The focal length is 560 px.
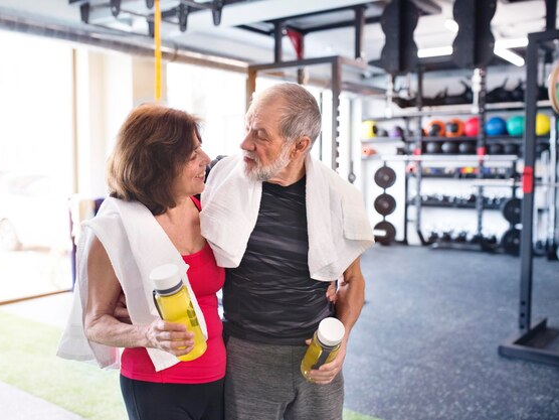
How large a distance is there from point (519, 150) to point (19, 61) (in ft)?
20.5

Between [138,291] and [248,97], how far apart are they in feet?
11.4

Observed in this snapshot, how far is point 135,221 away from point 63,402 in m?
2.14

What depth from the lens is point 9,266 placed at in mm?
5208

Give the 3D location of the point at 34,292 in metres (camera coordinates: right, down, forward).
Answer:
(-2.30, 0.77, 5.28)

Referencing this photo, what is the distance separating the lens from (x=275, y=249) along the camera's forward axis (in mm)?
1374

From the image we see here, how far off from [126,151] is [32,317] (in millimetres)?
3786

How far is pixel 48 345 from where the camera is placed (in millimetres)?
3752

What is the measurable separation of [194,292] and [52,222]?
15.7ft

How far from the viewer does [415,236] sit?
29.4ft

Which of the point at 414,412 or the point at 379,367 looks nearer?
the point at 414,412

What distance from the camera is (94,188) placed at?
5624 mm

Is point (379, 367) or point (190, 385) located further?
point (379, 367)

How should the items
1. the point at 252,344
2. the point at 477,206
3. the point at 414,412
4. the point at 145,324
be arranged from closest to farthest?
the point at 145,324, the point at 252,344, the point at 414,412, the point at 477,206

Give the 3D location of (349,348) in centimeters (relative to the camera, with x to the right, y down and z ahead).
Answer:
(47, 93, 379)

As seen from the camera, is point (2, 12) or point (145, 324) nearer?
point (145, 324)

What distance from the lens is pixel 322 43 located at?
7.23m

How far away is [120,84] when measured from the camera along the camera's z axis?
5545 millimetres

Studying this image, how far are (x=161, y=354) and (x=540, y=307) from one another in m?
4.60

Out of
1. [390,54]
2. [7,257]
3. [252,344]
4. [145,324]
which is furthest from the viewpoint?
[7,257]

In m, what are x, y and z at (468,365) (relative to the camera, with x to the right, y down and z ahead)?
(1.17, 0.96, 3.51)

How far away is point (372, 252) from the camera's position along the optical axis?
8075mm

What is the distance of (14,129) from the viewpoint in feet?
17.2
